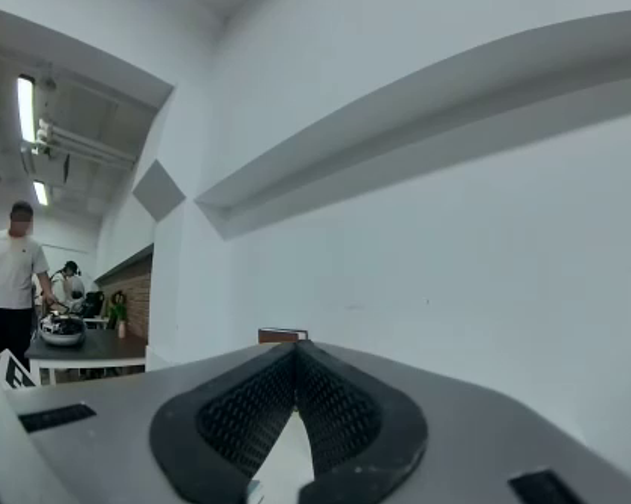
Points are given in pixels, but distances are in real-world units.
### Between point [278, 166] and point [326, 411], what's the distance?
Estimated: 68.1 centimetres.

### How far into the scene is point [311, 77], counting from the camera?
Roughly 52.8 centimetres from the viewpoint.

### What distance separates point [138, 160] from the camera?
Roughly 219.8 centimetres from the viewpoint.

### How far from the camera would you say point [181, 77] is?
I'd say 90.7 centimetres.

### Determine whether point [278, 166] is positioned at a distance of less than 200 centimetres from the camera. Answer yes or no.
yes

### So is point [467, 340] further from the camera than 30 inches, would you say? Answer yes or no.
no

